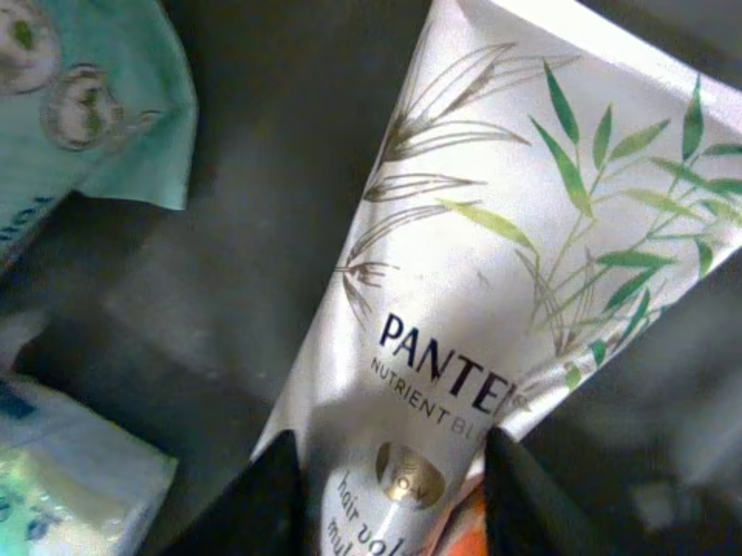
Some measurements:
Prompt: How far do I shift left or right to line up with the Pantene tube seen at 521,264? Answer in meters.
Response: Right by 0.024m.

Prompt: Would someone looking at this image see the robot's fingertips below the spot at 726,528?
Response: No.

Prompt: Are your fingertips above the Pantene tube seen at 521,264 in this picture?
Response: No.

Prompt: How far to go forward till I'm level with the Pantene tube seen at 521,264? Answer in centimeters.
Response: 1.5cm.

